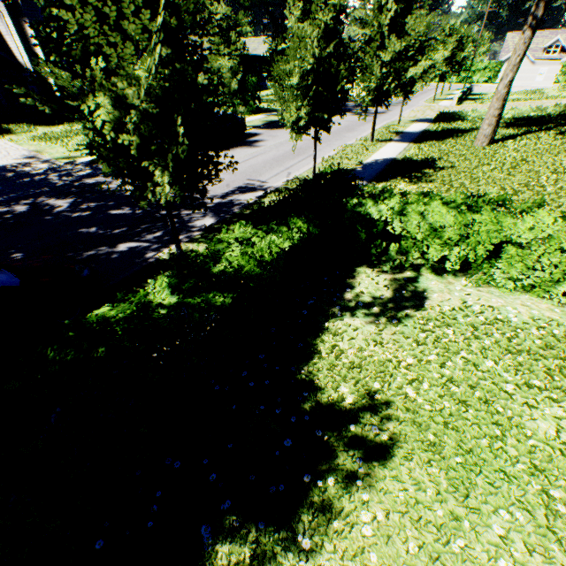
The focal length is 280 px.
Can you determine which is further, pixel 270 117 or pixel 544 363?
pixel 270 117

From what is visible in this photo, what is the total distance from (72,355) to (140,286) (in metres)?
3.48

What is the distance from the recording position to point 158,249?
26.9 ft

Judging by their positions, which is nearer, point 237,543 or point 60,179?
point 237,543

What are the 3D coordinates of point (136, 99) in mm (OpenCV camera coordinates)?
(-2111, -2647, 4082)

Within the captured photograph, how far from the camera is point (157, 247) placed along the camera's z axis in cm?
830

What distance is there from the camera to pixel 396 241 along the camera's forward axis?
7.26 m

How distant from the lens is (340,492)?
125 inches

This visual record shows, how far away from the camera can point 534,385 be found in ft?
12.9

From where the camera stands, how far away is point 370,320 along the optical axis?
5.36 metres

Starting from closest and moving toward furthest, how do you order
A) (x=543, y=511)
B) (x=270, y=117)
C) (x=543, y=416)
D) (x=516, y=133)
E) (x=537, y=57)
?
(x=543, y=511) → (x=543, y=416) → (x=516, y=133) → (x=270, y=117) → (x=537, y=57)

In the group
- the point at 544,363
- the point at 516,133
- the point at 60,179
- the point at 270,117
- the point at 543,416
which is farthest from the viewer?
the point at 270,117

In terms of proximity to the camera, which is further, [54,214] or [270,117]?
[270,117]

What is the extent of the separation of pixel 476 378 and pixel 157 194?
580 cm

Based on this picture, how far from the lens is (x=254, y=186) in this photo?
12219 mm

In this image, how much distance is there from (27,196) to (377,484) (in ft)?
50.8

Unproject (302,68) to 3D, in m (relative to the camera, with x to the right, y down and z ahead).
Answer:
(0.64, -7.17, 9.46)

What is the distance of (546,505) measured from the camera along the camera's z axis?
2812 millimetres

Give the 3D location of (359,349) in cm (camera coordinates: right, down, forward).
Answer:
(129, 113, 477)

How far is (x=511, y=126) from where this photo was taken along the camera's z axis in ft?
57.4

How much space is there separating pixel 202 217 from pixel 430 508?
9.39 meters

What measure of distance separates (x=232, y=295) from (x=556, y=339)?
16.7ft

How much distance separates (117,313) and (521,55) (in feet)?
62.1
